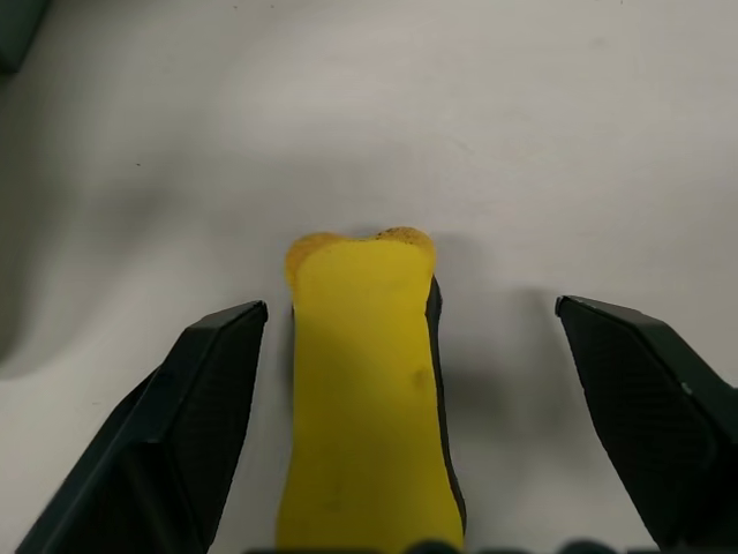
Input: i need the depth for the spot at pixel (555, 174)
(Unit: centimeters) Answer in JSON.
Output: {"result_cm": 12.3}
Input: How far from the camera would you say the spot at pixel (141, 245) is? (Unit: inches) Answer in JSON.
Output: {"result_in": 4.7}
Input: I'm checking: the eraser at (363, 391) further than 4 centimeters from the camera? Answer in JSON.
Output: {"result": true}
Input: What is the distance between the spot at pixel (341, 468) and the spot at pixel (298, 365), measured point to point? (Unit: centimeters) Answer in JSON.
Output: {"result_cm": 2.2}
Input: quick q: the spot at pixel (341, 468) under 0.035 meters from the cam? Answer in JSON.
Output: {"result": false}
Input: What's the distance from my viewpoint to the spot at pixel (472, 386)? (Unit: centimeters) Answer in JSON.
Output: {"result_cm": 10.5}
